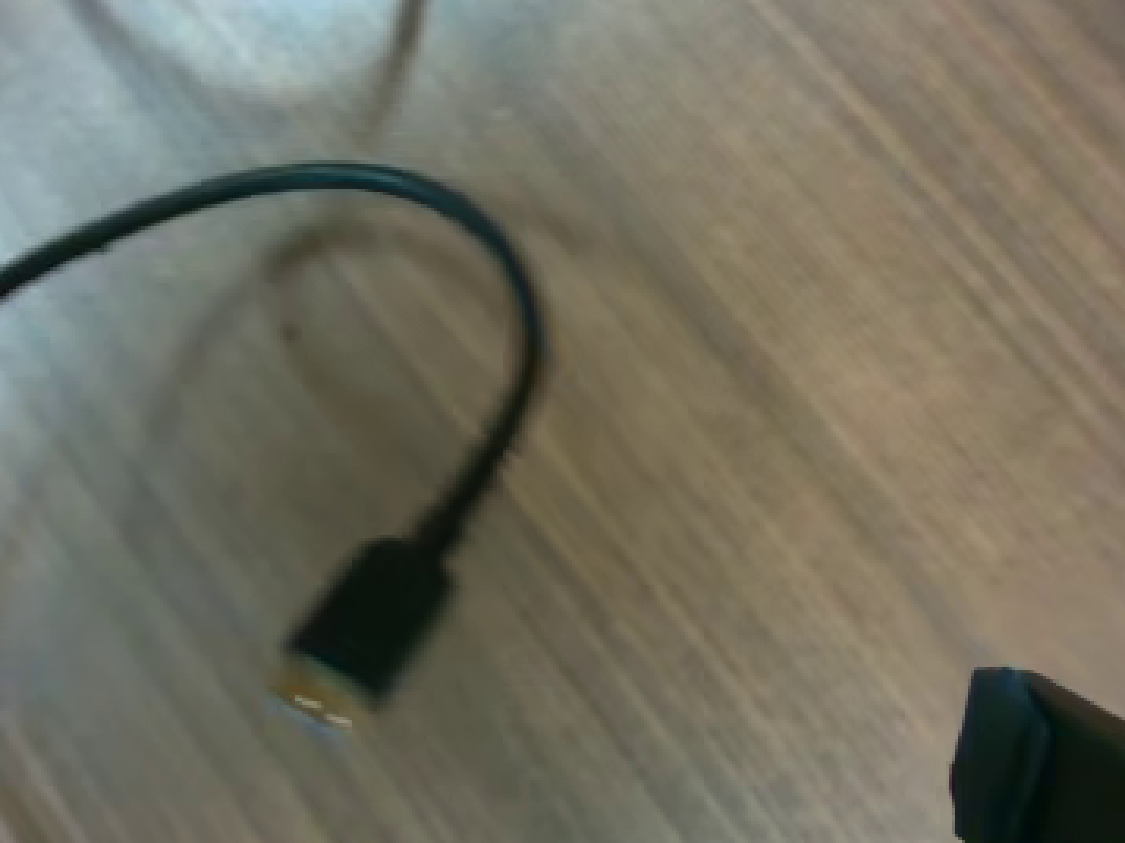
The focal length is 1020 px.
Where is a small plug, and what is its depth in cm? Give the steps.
Location: (353, 646)
Opposite edges: (305, 717), (416, 549)
Size in pixels = sqrt((416 - 305)^2 + (717 - 549)^2) = 201 px
Real size ≈ 4.4 cm
Distance = focal length * real size / size in pixels = 1020 * 4.4 / 201 = 22.3 cm
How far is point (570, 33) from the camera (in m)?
0.225
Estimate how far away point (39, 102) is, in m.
0.241
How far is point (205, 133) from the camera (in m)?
0.235
